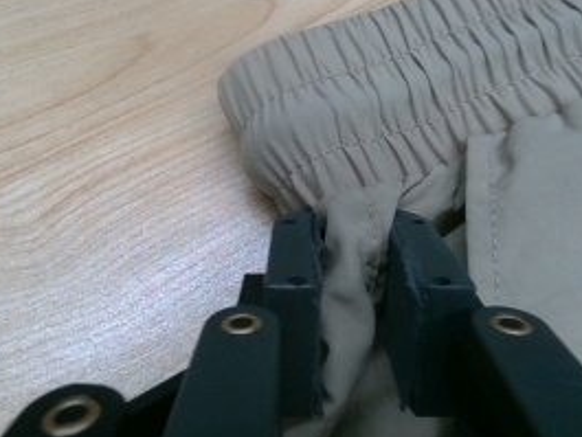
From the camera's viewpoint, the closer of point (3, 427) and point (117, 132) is point (3, 427).
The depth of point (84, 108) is 14 centimeters.
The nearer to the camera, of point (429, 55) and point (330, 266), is point (330, 266).
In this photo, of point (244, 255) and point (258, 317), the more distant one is point (244, 255).
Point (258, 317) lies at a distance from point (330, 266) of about 3 centimeters.
